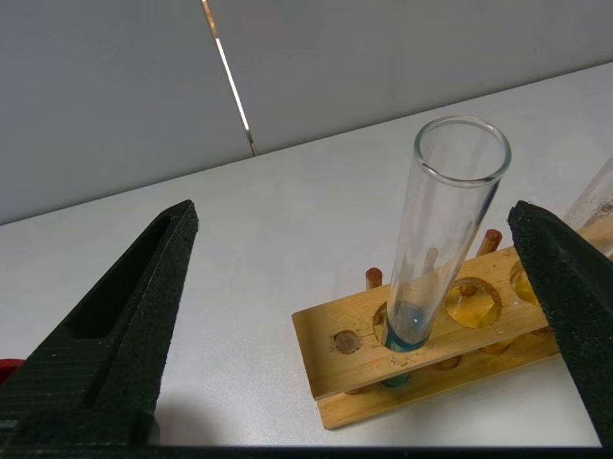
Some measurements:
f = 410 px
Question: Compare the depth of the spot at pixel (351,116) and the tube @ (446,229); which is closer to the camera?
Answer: Looks like the tube @ (446,229).

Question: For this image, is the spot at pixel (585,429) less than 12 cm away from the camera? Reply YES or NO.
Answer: NO

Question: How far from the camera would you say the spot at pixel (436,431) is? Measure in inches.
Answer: 8.7 in or so.

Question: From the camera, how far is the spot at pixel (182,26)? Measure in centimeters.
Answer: Close to 25.9 cm.

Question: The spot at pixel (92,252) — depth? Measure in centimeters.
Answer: About 32.3 cm from the camera.

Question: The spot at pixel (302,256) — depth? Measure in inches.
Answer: 11.6 in.

